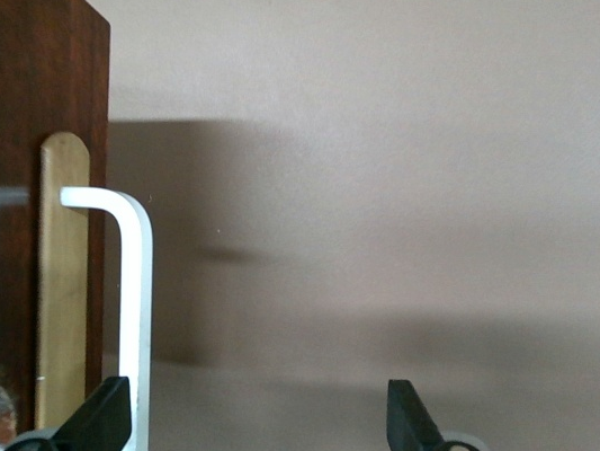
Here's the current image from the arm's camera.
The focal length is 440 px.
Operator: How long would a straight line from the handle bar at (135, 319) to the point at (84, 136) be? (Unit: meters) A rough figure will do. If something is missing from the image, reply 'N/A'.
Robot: 0.08 m
